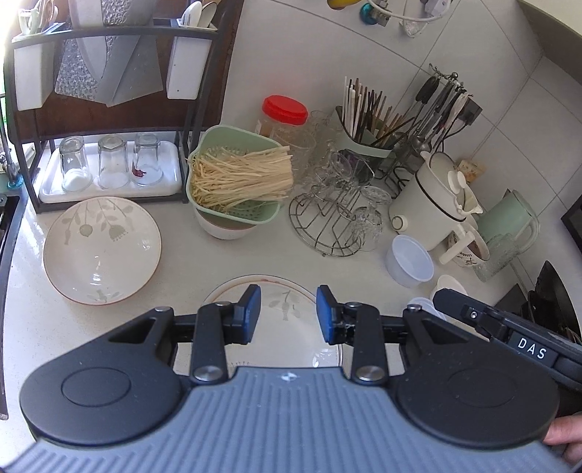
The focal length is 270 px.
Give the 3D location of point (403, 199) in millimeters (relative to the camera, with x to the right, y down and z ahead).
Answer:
(276, -88, 629)

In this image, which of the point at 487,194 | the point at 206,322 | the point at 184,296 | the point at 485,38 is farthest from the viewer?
the point at 487,194

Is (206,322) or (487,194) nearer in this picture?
(206,322)

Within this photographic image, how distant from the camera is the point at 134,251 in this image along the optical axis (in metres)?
0.359

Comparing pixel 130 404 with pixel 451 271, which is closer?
pixel 130 404

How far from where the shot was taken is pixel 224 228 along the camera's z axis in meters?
0.375

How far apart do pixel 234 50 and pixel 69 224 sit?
1.337 feet

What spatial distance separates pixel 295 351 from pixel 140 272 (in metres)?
0.240

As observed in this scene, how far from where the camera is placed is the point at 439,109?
569 mm

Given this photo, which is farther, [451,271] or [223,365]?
[451,271]

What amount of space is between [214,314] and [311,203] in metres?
0.505

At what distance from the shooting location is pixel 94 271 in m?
0.313

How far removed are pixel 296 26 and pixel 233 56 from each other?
13.3 centimetres

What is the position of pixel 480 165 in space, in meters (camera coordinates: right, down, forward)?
(0.822, -0.297, 0.955)

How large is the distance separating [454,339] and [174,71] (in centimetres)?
37.7

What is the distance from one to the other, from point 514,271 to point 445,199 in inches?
28.65

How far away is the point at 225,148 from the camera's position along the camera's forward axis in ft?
1.295

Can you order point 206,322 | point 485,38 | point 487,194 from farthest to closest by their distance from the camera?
point 487,194, point 485,38, point 206,322

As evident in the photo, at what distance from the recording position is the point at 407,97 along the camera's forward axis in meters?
0.634

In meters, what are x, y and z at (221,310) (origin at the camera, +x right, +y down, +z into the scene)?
(-0.026, 0.028, 0.100)

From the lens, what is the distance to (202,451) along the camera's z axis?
0.120ft

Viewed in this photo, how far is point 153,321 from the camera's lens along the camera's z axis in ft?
0.279

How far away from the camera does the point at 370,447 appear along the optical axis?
3.8cm
